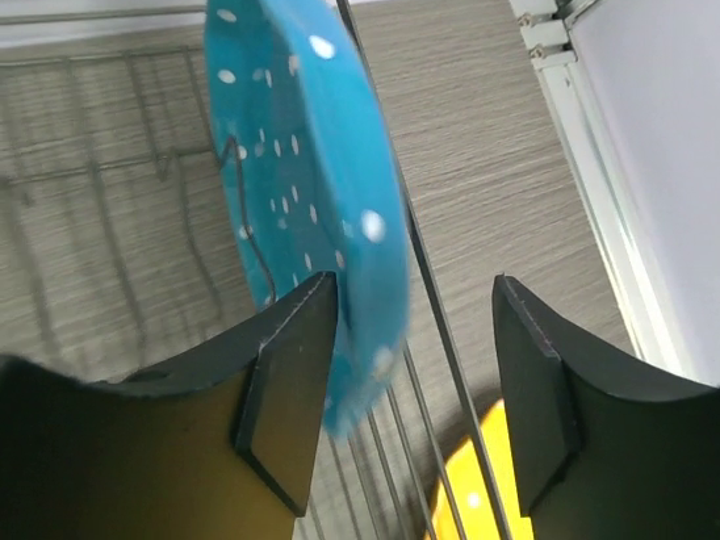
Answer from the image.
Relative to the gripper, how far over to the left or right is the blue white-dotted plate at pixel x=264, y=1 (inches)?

left 1.7

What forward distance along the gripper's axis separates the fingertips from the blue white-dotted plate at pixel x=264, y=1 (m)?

0.059

